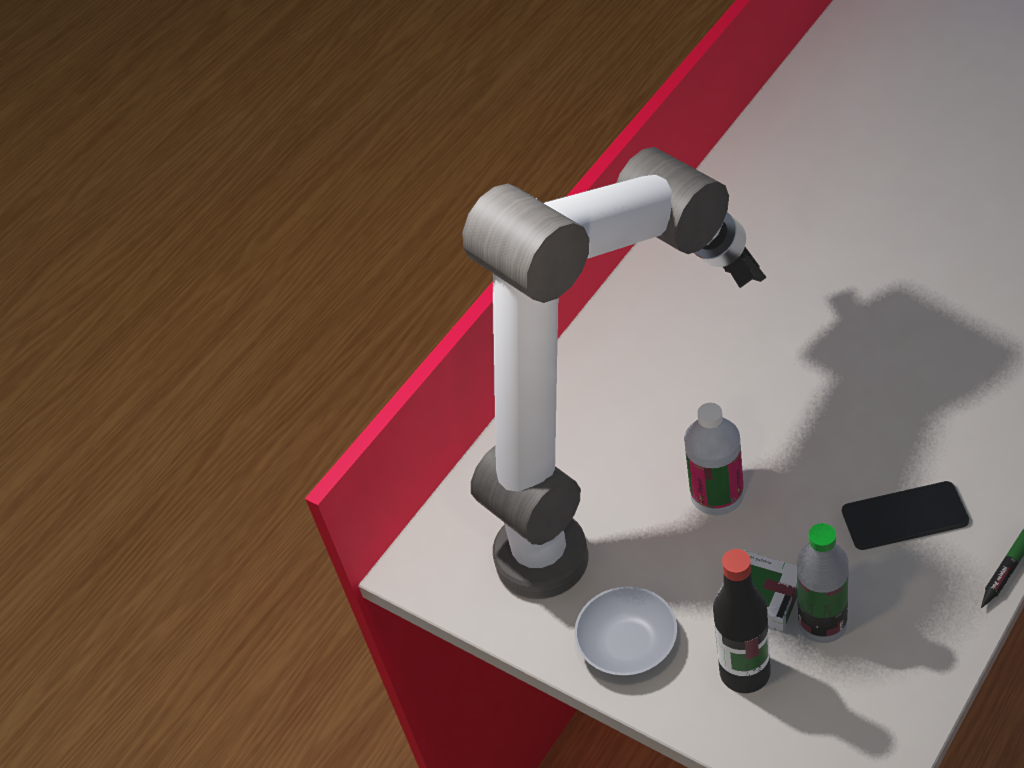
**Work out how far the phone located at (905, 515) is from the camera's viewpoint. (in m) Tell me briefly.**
1.94 metres or so.

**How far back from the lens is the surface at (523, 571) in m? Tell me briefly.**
Around 1.94 metres.

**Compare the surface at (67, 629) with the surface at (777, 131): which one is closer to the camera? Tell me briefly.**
It looks like the surface at (777, 131) is nearer.

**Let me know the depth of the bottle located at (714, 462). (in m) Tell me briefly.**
I'd estimate 1.91 metres.

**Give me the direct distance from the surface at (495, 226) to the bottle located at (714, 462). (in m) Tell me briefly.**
0.48 metres

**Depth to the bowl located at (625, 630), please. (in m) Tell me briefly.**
1.90 metres from the camera.

